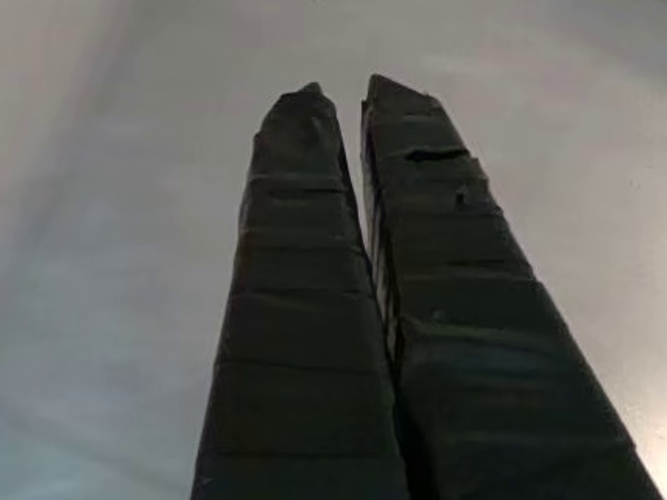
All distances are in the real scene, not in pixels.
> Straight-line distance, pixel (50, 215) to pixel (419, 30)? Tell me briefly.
13.9 in or so.
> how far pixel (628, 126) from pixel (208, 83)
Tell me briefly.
Somewhere around 14.3 in.
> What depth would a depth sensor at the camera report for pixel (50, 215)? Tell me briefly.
About 34.1 in from the camera.
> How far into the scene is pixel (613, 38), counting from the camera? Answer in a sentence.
Pixel (613, 38) sits about 34.1 in away.
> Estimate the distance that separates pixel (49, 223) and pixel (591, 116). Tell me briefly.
Best guess: 18.8 in.
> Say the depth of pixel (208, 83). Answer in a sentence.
The camera is 33.5 in from pixel (208, 83).
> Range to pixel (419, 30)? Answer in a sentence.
That's 33.6 in.
